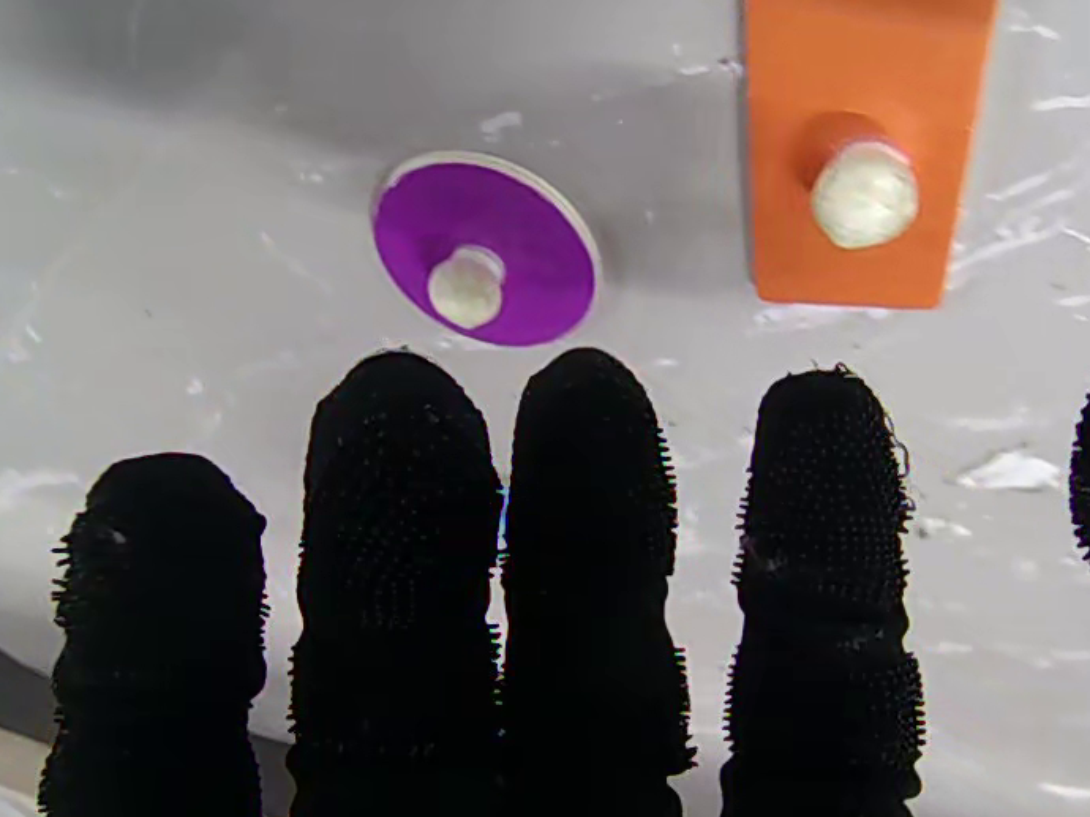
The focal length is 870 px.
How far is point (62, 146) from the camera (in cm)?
16.7
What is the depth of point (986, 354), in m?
0.150
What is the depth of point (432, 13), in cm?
12.5
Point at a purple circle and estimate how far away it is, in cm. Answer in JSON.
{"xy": [454, 203], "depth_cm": 15.0}
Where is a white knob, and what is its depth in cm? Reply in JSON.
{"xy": [868, 195], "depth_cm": 11.7}
